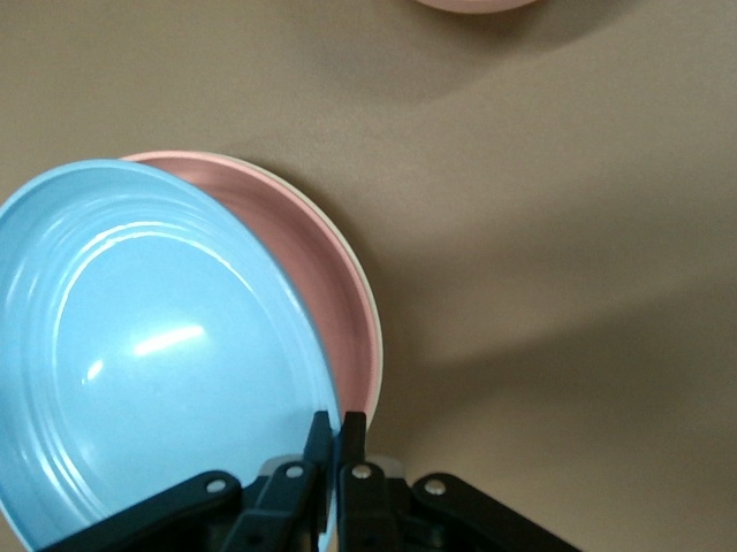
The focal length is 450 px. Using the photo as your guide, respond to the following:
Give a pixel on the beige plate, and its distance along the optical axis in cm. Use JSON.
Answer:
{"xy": [369, 303], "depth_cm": 21.3}

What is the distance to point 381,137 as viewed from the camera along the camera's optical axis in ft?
0.737

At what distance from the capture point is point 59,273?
0.167 m

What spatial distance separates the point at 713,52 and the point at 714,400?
0.534ft

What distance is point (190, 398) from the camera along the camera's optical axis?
167 mm

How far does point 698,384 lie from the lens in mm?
216

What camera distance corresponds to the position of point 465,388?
23.6 cm

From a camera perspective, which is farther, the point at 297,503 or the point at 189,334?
the point at 189,334

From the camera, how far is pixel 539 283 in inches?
8.76

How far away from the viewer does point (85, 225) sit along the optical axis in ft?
0.527

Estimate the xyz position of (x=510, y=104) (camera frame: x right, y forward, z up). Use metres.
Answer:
(0.067, 0.213, 0.084)

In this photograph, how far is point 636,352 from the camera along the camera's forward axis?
21.9 cm

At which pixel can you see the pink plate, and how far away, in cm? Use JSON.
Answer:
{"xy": [333, 277], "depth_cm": 21.8}

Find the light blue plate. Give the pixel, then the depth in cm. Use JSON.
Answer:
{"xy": [150, 355], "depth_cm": 16.8}

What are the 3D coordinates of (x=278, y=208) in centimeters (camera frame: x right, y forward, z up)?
(-4.5, 21.4, 3.3)

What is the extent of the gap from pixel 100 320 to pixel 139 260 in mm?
29

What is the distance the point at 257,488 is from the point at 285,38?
0.684ft

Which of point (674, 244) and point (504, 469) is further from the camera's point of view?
point (504, 469)

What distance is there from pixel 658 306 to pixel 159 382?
0.226 m

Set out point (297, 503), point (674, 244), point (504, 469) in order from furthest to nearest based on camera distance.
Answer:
point (504, 469)
point (674, 244)
point (297, 503)
